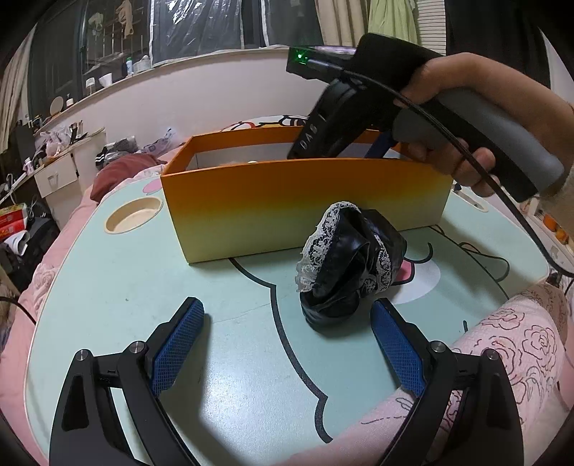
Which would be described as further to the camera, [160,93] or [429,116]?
[160,93]

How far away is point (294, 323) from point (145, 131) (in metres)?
1.489

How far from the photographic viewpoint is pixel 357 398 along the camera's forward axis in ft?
0.257

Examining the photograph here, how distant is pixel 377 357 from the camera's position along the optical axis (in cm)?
9.5

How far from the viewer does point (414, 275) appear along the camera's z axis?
138 millimetres

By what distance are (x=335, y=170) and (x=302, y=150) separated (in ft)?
0.106

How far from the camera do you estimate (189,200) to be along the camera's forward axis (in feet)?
0.396

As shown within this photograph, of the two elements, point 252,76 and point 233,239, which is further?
point 252,76

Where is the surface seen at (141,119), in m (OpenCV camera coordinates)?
(-0.893, -0.742, 1.007)

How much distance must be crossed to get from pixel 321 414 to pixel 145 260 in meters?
0.160

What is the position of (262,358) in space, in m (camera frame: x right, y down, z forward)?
(-0.011, 0.059, 0.097)

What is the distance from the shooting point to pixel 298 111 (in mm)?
1255

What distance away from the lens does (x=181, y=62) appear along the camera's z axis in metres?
0.880

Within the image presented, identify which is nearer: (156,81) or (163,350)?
(163,350)

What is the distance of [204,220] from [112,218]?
0.173 meters

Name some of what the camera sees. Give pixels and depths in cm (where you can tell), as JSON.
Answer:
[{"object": "table", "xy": [108, 286], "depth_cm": 12.6}, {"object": "black lace-trimmed cloth", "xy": [351, 265]}, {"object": "orange box", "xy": [305, 201], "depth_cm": 13.8}]

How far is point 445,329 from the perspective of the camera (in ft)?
0.332

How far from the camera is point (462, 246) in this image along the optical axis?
0.162 m
